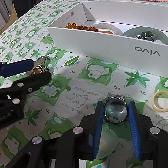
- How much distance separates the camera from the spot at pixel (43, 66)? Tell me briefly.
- Around 20.2 cm.
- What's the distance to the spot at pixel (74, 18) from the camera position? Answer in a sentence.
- It's roughly 23.1 cm from the lens.
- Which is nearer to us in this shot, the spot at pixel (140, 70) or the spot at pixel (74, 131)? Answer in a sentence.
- The nearer one is the spot at pixel (74, 131).
